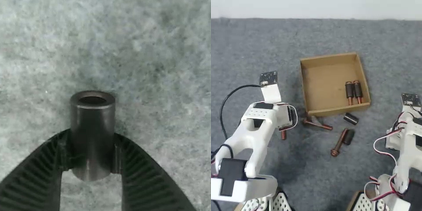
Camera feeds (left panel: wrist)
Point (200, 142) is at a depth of 12.5 cm.
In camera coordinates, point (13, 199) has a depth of 8.5 cm.
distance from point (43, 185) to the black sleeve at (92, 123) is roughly 2.8 cm
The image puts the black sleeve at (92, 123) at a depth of 10.3 cm.
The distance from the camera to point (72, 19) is 10.4 cm.
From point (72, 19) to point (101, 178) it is 6.8 cm.
